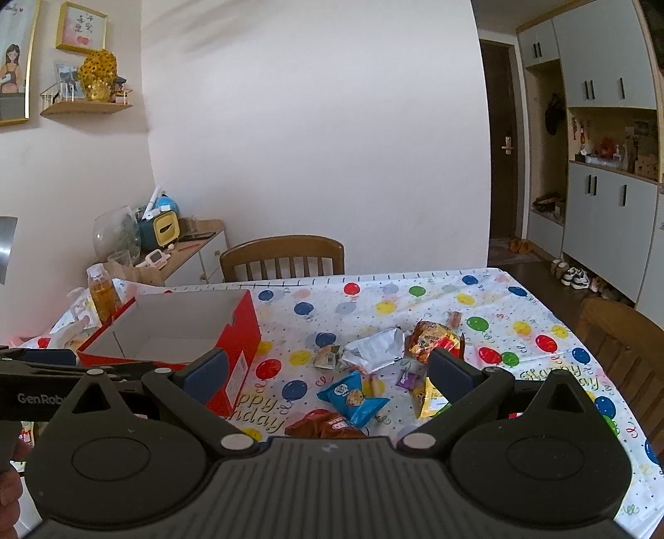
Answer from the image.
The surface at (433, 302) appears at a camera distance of 626 mm.
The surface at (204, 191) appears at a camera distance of 1346 mm.
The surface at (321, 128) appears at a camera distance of 1219 mm.
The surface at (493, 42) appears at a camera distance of 2085 mm.
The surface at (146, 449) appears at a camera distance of 47 mm.
